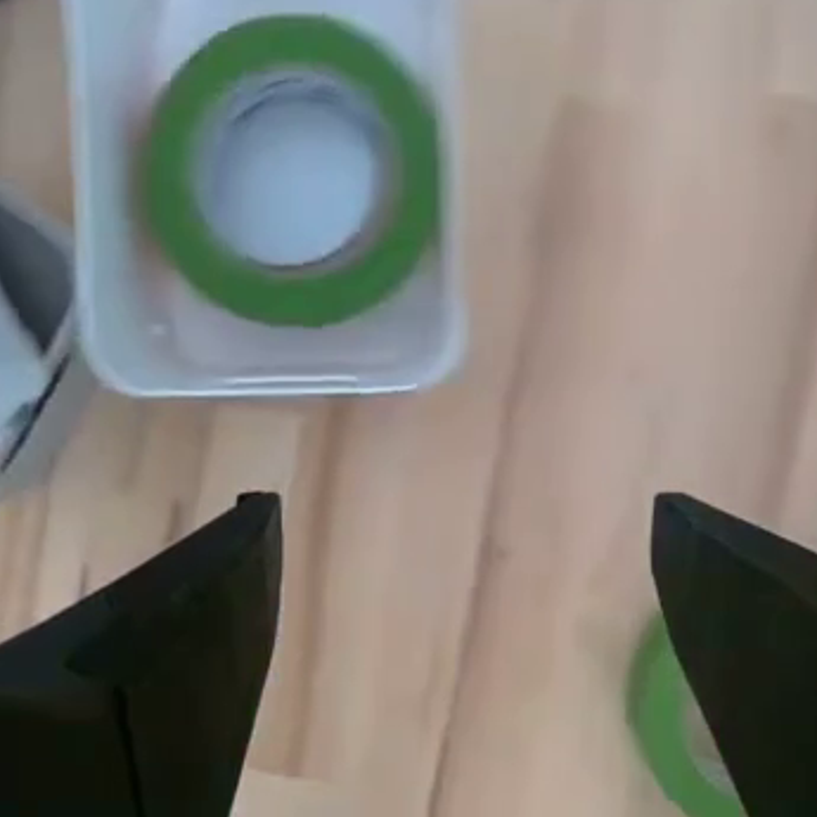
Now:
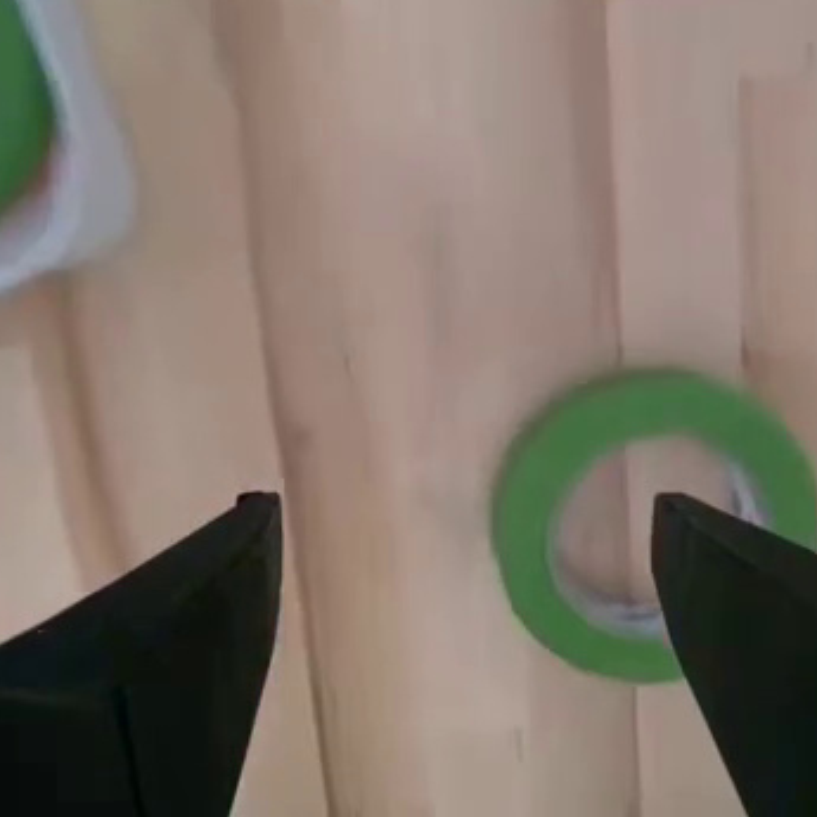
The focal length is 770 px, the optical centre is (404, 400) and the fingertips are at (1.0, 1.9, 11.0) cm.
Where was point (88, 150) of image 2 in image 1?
[458, 316]
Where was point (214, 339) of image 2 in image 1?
[455, 469]
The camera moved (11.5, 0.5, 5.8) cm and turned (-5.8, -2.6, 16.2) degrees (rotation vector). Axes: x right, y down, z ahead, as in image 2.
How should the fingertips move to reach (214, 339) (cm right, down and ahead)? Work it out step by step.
In image 1: (455, 469)
Lens distortion: small
Without the rotation = (455, 469) rotated by (5.8, 2.6, -16.2) degrees = (496, 370)
Parallax in x = 496 - 214 = 282 px
Pixels from centre = 496 - 404 = 92 px
Depth = (focal length * move right - pixels from centre * move ahead) / parallax = (770 * 11.5 - 92 * 5.8) / 282 = (8855 - 533.6) / 282 = 8321.4 / 282 = 29.5 cm
Right of the camera = (x - centre x) * depth / focal length = (214 - 404) * 29.5 / 770 = -7.3 cm
Down from the camera = (y - centre y) * depth / focal length = (339 - 400) * 29.5 / 770 = -2.3 cm
Offset = (right, down, depth) - fingertips = (-7.3, -2.3, 29.5) - (1.0, 1.9, 11.0) = (-8.3, -4.2, 18.5) cm
Would the fingertips close on that exact spot? no
